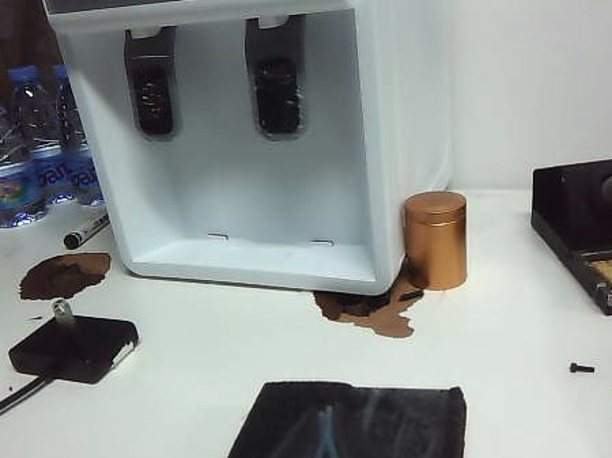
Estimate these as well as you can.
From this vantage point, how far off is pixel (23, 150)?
It's 71.8 cm away.
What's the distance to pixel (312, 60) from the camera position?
Depth: 43.5 cm.
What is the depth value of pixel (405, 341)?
41.1 cm or so.
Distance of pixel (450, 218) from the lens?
Somewhere near 45.1 cm.
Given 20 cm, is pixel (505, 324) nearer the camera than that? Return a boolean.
False
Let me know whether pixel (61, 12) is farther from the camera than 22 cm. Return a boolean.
True
